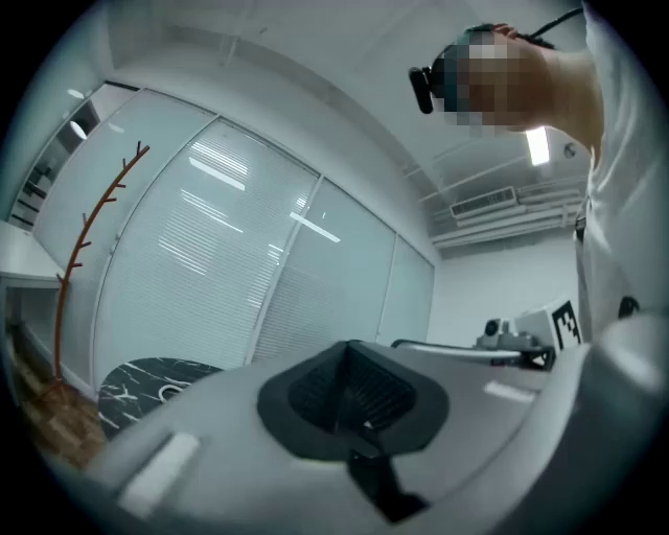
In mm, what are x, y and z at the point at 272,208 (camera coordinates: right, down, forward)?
(-486, -438, 1095)

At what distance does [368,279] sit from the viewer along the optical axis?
153.2 centimetres

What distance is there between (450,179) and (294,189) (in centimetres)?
217.4

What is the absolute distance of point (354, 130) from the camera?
1.652 m

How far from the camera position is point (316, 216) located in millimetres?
1284

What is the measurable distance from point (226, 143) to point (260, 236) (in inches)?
33.45

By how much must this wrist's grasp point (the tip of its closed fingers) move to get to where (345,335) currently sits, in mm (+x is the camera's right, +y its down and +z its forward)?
(66, 559, 1212)

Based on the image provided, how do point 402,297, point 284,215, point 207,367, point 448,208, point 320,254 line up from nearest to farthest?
1. point 207,367
2. point 284,215
3. point 320,254
4. point 402,297
5. point 448,208

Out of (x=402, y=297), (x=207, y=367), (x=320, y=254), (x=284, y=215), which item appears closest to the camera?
(x=207, y=367)

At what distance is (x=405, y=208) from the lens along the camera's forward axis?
79.55 inches

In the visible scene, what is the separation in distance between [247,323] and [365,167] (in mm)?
1945

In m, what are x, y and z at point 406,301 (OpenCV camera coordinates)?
(0.859, 0.435, 1.848)

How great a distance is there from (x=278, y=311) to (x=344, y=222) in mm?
966

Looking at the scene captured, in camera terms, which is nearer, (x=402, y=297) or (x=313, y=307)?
(x=313, y=307)

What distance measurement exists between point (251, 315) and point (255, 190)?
2.935ft

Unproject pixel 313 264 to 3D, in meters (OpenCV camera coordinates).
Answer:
(-0.189, -0.014, 1.226)

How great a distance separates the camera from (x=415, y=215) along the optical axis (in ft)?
7.099

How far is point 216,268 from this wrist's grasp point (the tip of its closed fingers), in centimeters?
107.8

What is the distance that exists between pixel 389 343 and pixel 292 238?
1.486m

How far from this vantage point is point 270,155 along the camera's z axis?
110.8 centimetres

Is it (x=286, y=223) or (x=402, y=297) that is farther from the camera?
(x=402, y=297)

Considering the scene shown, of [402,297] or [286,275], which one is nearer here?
[286,275]

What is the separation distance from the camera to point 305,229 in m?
1.225

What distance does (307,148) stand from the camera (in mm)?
1276

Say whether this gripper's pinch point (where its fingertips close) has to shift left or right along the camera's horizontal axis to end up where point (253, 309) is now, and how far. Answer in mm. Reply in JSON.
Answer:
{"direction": "left", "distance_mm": 565}

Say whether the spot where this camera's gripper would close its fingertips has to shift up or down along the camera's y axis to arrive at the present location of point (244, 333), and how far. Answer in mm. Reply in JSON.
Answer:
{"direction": "down", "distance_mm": 389}

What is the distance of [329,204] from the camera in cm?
137.4
